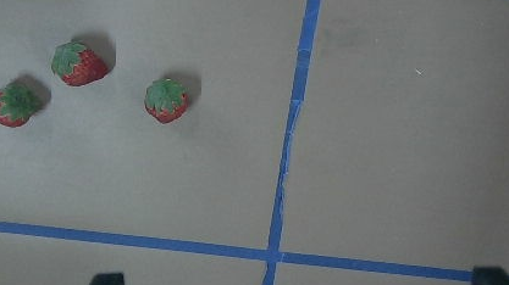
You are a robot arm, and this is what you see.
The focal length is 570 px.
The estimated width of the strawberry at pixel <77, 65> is 3.4 centimeters.
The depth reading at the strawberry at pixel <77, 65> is 39.4 centimeters.
